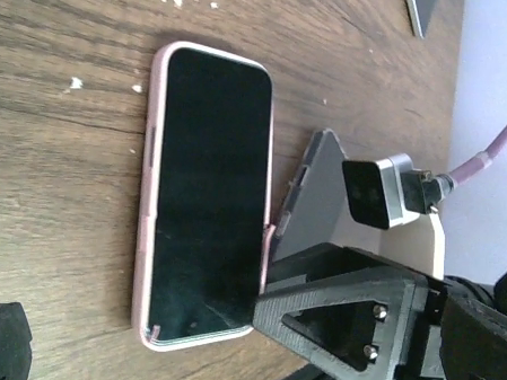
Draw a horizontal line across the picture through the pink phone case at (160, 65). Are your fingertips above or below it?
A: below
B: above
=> A
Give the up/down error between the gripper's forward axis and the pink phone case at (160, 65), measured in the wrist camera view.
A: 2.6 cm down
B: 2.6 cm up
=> B
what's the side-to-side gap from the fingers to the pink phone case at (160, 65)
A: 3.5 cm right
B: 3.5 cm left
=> B
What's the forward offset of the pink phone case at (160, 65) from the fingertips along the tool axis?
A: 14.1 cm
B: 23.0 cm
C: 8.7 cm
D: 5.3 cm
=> A
